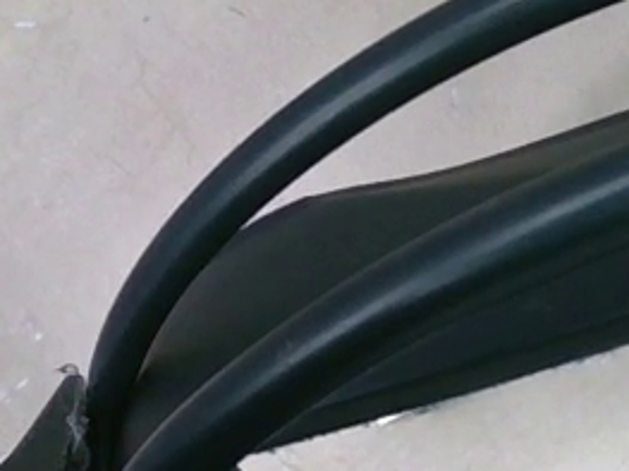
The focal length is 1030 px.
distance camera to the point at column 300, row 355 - 8.9 centimetres
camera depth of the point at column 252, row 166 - 11.1 centimetres
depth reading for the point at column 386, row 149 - 36.6 centimetres
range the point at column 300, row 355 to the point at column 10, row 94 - 33.7 centimetres
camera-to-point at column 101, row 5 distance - 38.6 centimetres
